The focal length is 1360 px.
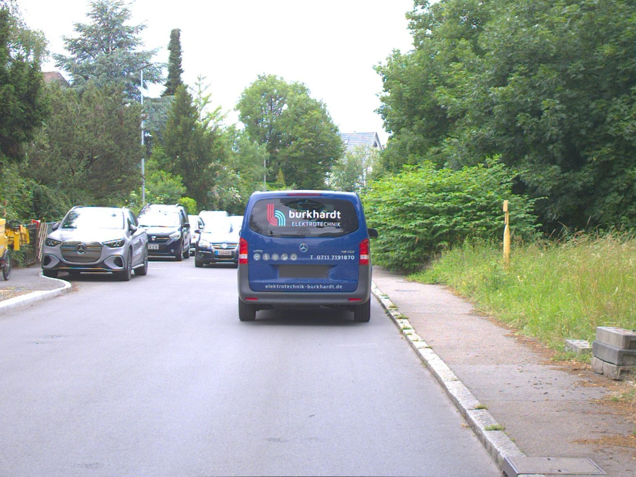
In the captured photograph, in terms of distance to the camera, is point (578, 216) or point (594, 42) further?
point (578, 216)

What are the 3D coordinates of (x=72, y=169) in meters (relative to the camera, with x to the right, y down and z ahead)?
(-7.87, -2.19, 43.50)

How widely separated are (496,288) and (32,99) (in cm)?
1312

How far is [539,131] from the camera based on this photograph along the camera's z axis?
111ft

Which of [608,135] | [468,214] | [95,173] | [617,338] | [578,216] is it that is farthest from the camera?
[95,173]

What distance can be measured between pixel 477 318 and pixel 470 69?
25208 millimetres

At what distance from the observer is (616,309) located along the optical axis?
15.1m

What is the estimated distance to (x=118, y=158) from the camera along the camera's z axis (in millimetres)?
47364

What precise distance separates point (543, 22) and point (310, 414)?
26.4 meters

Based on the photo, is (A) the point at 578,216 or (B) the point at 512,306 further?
(A) the point at 578,216

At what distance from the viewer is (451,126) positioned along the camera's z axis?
45304 mm

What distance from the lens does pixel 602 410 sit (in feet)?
33.9

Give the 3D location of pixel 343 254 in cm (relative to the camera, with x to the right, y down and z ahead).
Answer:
(33, 22, 1802)

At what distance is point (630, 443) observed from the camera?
8.72 metres

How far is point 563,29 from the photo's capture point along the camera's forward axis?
109 feet

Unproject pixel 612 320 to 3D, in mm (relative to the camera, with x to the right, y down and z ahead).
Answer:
(3254, 899, 15103)

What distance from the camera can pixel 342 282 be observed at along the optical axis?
59.2 ft

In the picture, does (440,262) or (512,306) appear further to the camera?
(440,262)

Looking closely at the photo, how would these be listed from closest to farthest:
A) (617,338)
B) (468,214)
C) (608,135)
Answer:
(617,338) → (468,214) → (608,135)

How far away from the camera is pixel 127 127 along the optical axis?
4728 centimetres

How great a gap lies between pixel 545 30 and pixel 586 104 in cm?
243

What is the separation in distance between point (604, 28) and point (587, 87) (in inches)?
156

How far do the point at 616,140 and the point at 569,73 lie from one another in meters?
2.01
